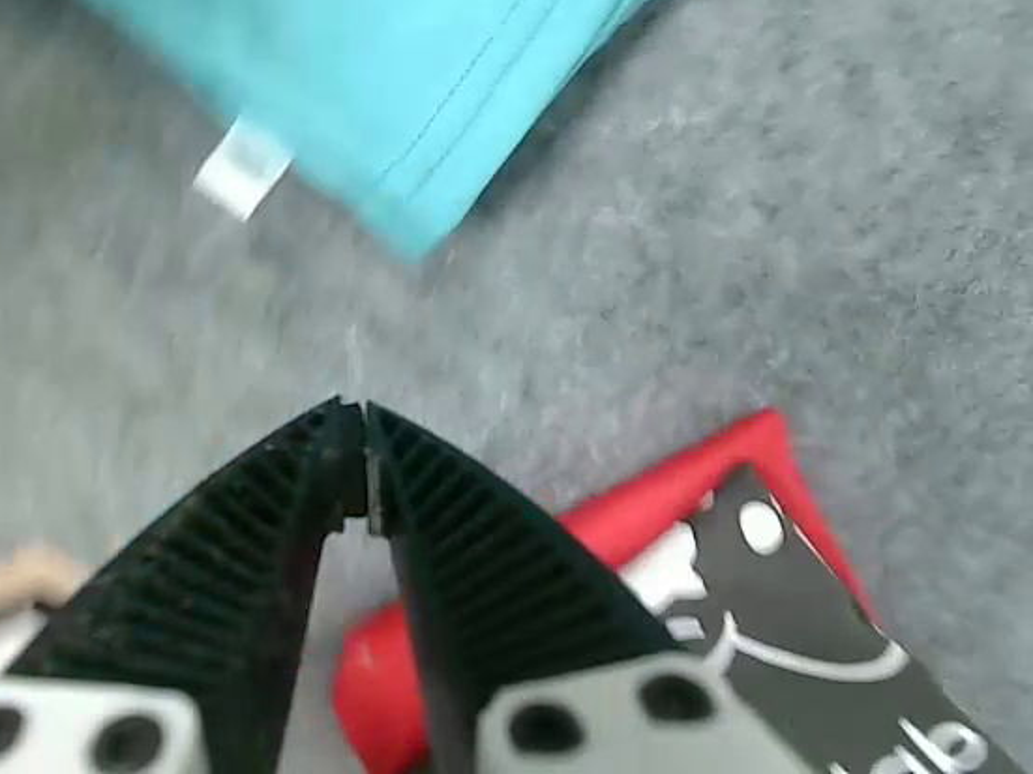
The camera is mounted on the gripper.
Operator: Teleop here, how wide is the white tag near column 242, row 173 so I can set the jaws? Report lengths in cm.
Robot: Somewhere near 1.6 cm.
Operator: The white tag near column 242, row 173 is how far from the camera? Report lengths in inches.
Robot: It's roughly 8.0 in from the lens.
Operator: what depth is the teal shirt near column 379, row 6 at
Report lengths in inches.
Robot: 7.6 in or so.
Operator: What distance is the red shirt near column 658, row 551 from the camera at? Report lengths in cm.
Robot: Depth: 21.7 cm.
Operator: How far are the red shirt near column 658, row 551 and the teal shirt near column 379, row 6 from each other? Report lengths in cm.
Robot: Approximately 14.9 cm.
